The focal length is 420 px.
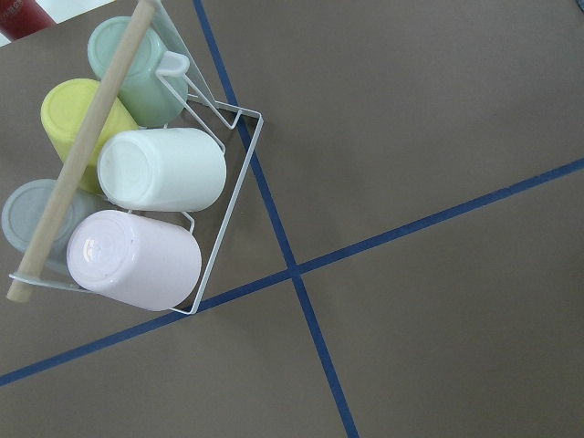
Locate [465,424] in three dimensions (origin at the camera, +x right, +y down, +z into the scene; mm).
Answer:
(161, 189, 394)

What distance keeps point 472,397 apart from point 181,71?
1.262 ft

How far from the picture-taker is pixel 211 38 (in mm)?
510

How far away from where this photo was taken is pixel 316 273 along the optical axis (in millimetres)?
438

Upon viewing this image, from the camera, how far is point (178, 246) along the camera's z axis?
33.7 centimetres

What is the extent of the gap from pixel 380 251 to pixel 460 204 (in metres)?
0.095

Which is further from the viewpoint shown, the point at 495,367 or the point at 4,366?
the point at 4,366

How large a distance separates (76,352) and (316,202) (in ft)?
0.982

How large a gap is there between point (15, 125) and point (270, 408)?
1.467 feet

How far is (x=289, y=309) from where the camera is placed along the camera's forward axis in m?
0.433

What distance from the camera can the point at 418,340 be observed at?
0.414 m

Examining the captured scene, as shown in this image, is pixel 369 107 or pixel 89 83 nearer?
pixel 89 83

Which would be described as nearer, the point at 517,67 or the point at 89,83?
the point at 89,83

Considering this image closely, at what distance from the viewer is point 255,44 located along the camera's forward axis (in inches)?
19.74

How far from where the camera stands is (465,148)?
44.9 centimetres

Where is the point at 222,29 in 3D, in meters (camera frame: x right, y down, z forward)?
(-0.085, -0.231, 0.510)

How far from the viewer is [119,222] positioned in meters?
0.298

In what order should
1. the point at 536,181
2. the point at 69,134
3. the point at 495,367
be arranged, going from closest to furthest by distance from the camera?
the point at 69,134, the point at 495,367, the point at 536,181

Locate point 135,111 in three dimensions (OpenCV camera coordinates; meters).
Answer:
(-0.137, -0.096, 0.370)

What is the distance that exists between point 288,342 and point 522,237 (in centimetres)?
25.6

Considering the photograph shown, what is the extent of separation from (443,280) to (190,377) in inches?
10.71

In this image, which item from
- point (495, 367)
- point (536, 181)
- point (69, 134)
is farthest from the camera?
point (536, 181)

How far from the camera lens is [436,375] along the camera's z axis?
40.6cm
